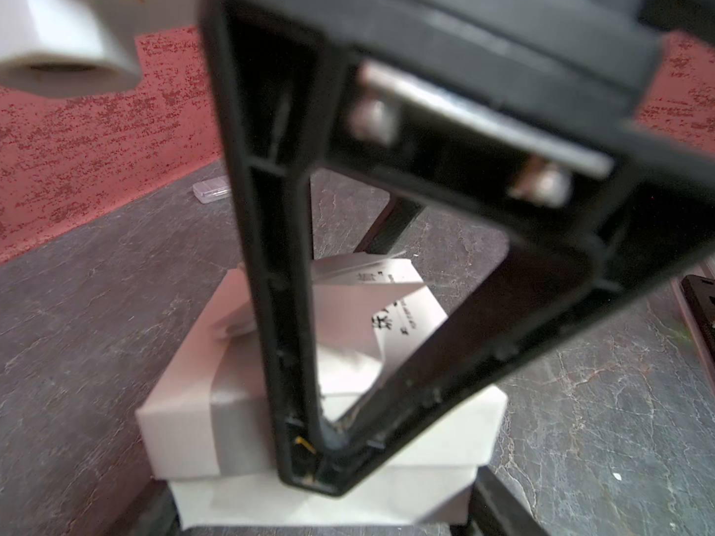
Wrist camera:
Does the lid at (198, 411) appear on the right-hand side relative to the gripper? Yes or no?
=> no
